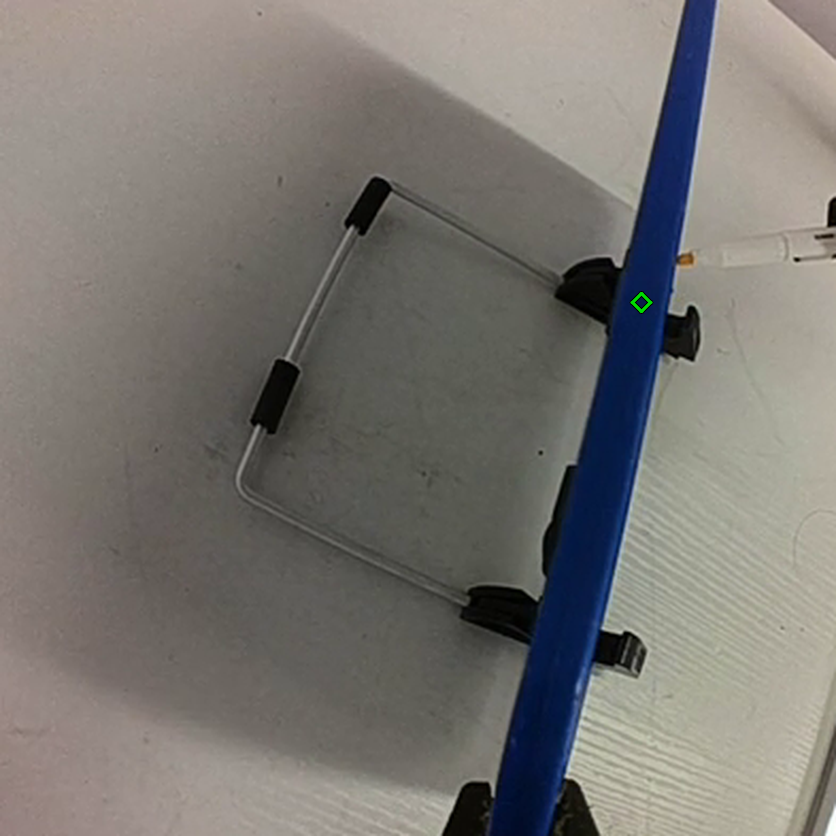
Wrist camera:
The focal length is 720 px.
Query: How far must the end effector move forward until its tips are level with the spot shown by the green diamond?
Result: 14 mm
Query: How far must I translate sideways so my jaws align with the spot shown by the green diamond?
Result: 12 mm right
